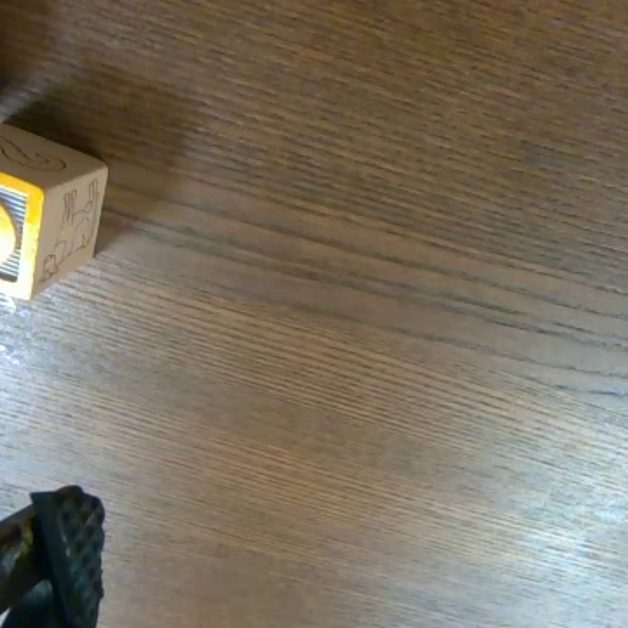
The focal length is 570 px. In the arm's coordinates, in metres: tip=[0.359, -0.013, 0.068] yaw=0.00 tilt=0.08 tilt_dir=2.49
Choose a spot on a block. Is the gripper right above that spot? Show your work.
Block: at (2, 191)
Going straight down, the gripper lands at: (395, 325)
Error right in the picture: about -0.086 m
Error up in the picture: about 0.044 m
Picture right, in the arm's axes = (cos(yaw), sin(yaw)) = (cos(0.00), sin(0.00)) = (1.000, 0.000)
Picture up, in the arm's axes = (-sin(yaw), cos(yaw)) = (0.000, 1.000)
Move = error right * picture right + error up * picture up = -0.086 * (1.000, 0.000) + 0.044 * (0.000, 1.000) = (-0.086, 0.044) m
New position = tip + move = (0.359, -0.013) + (-0.086, 0.044) = (0.273, 0.031) m
Length of the move = sqrt((-0.086)^2 + 0.044^2) = 0.097 m
Lined up (within 0.02 m)? 0.097 >= 0.02, so no
